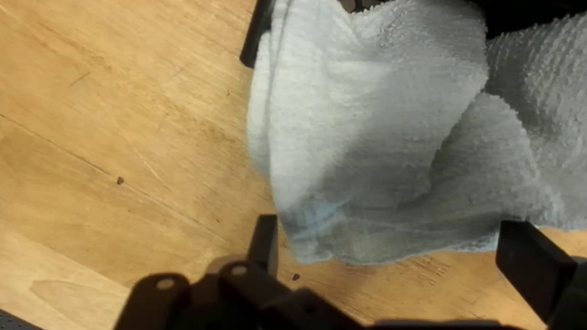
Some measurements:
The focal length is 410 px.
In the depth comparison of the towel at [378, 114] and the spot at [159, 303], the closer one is the spot at [159, 303].
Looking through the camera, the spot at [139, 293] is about 104 mm away.
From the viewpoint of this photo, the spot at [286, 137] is 143 mm away.
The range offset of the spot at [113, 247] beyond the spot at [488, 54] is 130 mm.
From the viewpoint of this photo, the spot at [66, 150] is 308 mm away.
